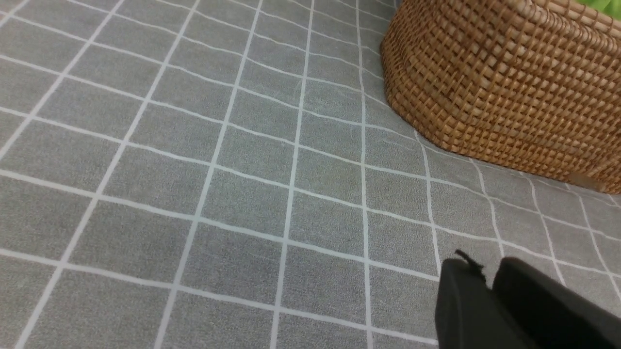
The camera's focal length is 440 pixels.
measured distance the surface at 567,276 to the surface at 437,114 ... 0.15 m.
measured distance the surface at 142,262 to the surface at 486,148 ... 0.27 m.
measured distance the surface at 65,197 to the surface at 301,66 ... 0.22 m.
